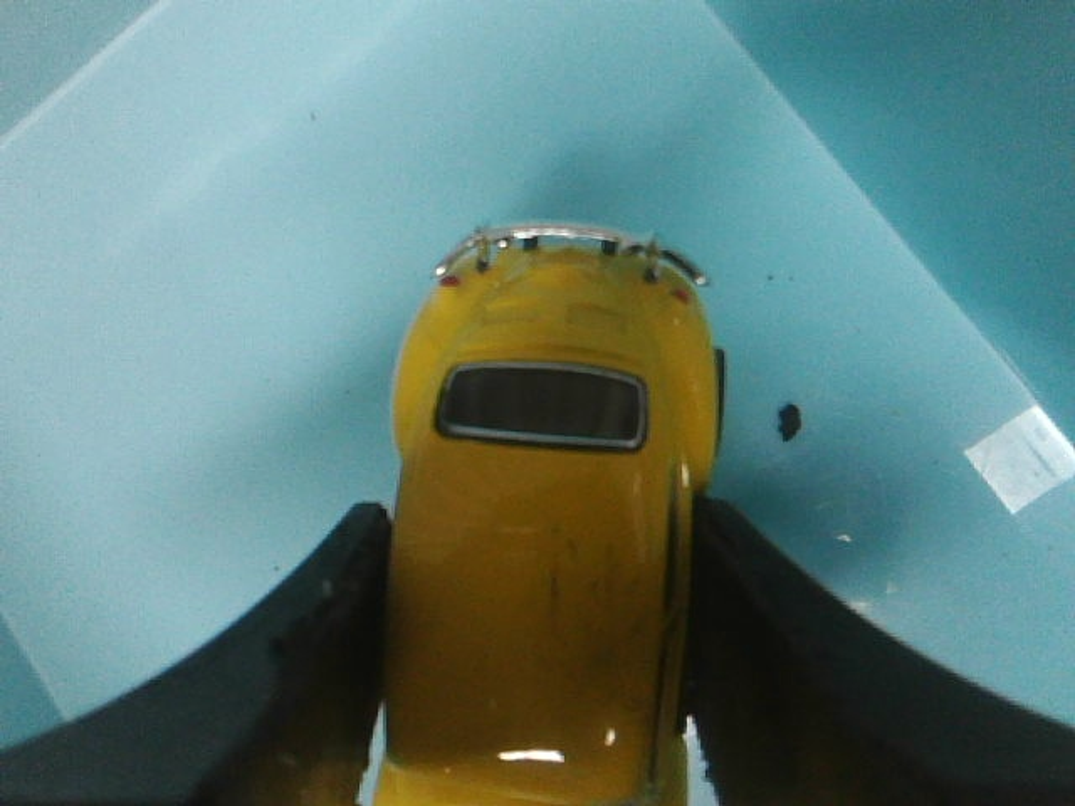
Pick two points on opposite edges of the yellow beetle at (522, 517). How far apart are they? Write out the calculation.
Physical span ≈ 3.6 cm
Edge pixels: (397, 511), (690, 525)
Apparent span = √((690 − 397)² + (525 − 511)²) = 293 px
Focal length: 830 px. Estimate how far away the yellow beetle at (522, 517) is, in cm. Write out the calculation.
Distance = focal length × physical span / apparent span = 830 × 3.6 / 293 = 10.2 cm
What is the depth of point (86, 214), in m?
0.196
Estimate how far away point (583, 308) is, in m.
0.104
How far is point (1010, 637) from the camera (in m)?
0.161
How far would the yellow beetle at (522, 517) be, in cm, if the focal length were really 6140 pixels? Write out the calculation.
Distance = focal length × physical span / apparent span = 6140 × 3.6 / 293 = 75.4 cm
